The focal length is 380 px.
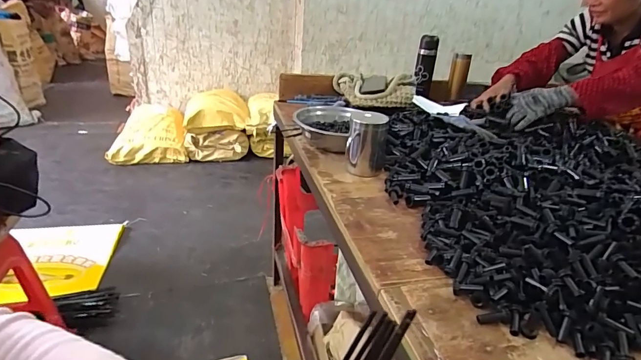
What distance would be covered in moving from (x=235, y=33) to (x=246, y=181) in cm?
105.9

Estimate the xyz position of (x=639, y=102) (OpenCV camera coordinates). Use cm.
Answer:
(79.9, -19.5, 93.3)

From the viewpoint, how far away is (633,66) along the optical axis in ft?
3.097

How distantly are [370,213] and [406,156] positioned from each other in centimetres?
24.8

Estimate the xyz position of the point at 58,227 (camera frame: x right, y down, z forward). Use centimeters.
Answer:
(-110.4, 20.1, 166.6)

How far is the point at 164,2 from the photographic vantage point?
241.5cm

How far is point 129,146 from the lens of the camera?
2.271m

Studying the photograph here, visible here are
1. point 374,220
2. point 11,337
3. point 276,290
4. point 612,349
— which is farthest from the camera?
point 276,290

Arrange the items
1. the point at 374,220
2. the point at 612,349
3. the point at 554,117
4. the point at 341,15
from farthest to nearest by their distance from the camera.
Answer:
1. the point at 341,15
2. the point at 554,117
3. the point at 374,220
4. the point at 612,349

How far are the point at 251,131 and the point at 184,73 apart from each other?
0.714 m

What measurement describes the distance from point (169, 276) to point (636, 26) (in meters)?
1.757

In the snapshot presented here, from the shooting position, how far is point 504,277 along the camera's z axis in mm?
485

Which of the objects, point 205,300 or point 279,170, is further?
point 205,300

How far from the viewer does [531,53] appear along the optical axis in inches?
47.18

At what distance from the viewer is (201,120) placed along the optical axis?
7.480ft

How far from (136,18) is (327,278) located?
2.172 m

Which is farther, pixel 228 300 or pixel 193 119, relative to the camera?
pixel 193 119

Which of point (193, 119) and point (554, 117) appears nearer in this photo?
point (554, 117)

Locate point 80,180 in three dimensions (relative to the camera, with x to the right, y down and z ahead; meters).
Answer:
(-1.278, 0.002, 2.097)

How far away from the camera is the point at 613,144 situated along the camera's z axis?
35.47 inches

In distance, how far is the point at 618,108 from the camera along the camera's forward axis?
3.190 feet

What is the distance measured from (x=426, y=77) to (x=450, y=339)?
991 millimetres

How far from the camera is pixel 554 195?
1.939 ft
